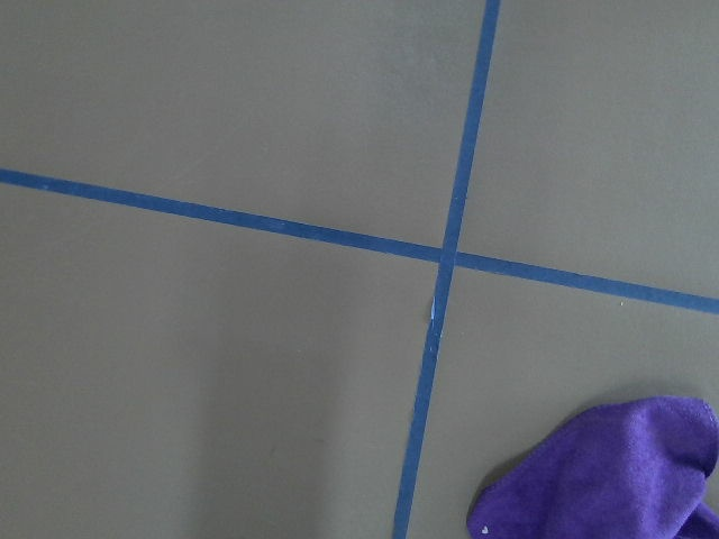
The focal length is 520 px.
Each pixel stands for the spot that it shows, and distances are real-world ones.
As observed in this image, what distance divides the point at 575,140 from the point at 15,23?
16.26 inches

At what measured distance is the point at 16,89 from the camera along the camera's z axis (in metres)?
0.374

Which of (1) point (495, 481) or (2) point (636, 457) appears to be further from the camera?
(1) point (495, 481)

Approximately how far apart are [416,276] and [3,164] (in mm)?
304

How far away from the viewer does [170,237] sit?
363 mm

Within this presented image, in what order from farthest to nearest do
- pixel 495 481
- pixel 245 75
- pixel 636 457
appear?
pixel 245 75
pixel 495 481
pixel 636 457

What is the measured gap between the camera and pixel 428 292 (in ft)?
1.170

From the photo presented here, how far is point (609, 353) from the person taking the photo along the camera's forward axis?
1.156 feet

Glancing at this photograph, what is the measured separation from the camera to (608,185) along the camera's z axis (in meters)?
0.359

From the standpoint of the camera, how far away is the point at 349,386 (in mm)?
353

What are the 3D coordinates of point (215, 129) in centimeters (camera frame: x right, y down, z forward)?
(-10.3, -9.8, 36.8)

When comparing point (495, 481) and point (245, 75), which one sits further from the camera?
point (245, 75)

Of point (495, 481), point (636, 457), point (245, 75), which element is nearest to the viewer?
point (636, 457)

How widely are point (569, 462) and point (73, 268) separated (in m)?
0.357

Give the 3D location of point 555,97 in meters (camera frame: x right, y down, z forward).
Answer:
(0.136, -0.120, 0.364)

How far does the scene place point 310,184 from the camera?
36.4 cm

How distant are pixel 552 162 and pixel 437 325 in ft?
0.455

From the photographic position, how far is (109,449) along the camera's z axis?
0.353 m

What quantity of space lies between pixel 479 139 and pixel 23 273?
1.092ft

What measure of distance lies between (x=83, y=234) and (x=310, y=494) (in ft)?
0.784

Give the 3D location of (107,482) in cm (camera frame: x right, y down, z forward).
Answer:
(-17.2, 14.6, 35.2)

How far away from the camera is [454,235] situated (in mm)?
359

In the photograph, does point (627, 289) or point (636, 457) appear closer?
point (636, 457)
